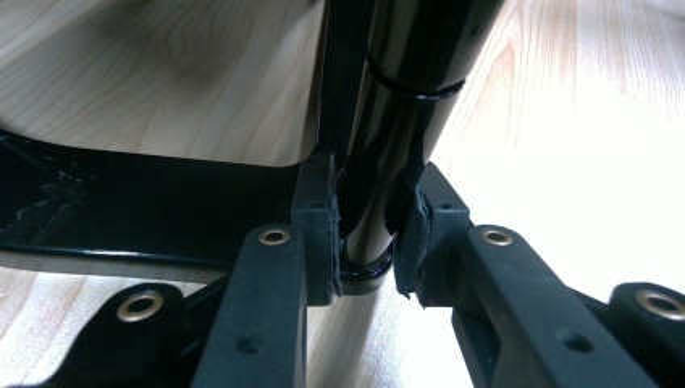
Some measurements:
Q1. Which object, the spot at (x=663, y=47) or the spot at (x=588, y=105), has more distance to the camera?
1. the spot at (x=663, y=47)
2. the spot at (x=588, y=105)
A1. 1. the spot at (x=663, y=47)

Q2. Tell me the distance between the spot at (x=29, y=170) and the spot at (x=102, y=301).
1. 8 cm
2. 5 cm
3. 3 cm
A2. 2. 5 cm

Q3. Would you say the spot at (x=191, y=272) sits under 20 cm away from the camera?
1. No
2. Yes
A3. 2. Yes

